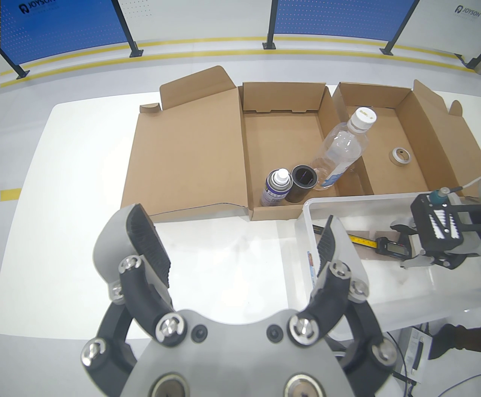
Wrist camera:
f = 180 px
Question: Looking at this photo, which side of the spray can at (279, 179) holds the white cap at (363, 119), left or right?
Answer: right

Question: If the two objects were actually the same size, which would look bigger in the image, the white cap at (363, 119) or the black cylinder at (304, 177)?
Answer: the white cap

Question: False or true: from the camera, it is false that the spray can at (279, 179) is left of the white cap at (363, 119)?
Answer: false

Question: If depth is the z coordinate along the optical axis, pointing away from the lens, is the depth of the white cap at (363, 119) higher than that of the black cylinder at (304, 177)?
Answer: no

